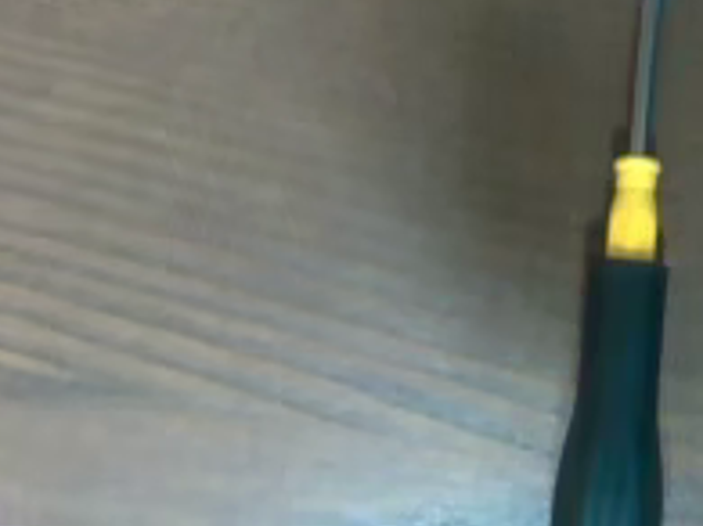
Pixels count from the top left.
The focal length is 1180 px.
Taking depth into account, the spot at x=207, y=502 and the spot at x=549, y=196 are 10.3 centimeters apart.
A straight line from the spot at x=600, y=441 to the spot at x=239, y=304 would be 9.0 centimeters long.
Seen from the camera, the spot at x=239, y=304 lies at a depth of 28.3 centimeters.
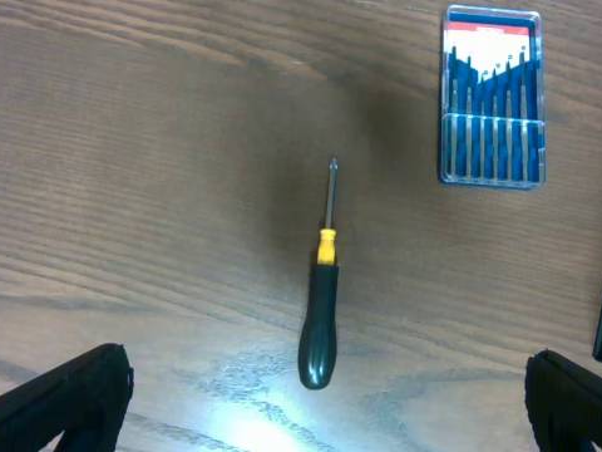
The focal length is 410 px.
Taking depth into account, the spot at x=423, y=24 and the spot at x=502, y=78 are 7.2 centimeters apart.
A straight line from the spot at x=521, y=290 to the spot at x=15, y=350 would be 33.5 centimeters long.
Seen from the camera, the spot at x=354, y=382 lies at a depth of 26.1 centimeters.
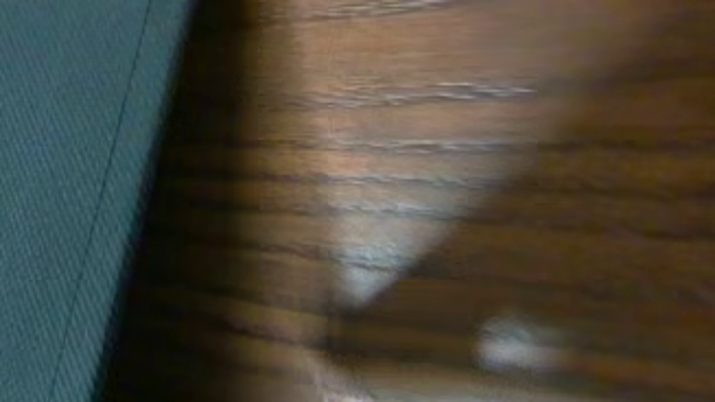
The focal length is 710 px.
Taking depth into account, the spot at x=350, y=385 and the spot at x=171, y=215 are 4.1 centimeters apart.
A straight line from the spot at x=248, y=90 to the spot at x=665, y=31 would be 5.4 centimeters long.
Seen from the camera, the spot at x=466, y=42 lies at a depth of 9.2 centimeters.
